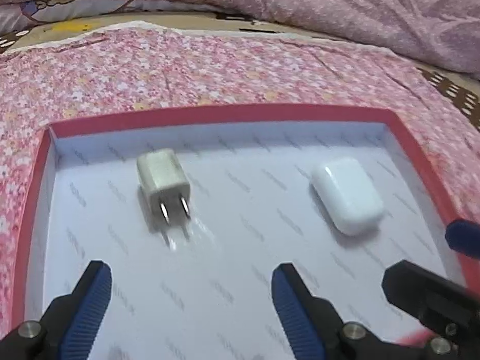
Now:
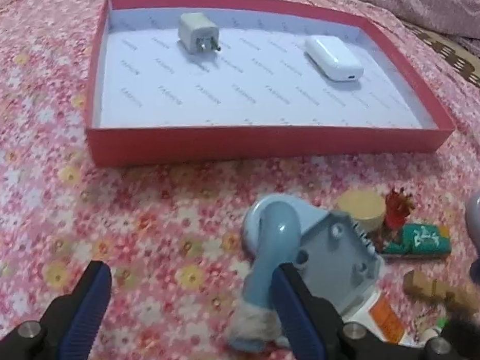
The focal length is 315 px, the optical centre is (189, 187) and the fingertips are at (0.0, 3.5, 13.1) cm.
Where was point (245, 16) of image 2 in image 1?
[233, 131]
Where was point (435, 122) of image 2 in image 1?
[464, 275]
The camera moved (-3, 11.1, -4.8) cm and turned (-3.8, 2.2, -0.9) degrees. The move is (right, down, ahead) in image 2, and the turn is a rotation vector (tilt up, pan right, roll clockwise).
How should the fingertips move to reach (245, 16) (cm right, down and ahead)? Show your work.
Same point in image 1: (233, 131)
Lens distortion: too large to triangulate
Depth: about 27.3 cm
Right of the camera: about 5.5 cm
Down from the camera: about -16.7 cm
From the fingertips = (right, down, depth) - fingertips = (5.5, -16.7, 27.3) - (0.0, 3.5, 13.1) = (5.5, -20.2, 14.2) cm
Would the fingertips close on that exact spot? no
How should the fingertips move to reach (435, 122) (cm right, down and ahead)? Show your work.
Same point in image 1: (464, 275)
Lens distortion: too large to triangulate
Depth: about 21.0 cm
Right of the camera: about 21.7 cm
Down from the camera: about -5.7 cm
From the fingertips = (right, down, depth) - fingertips = (21.7, -5.7, 21.0) - (0.0, 3.5, 13.1) = (21.7, -9.2, 7.9) cm
Would the fingertips close on that exact spot? no
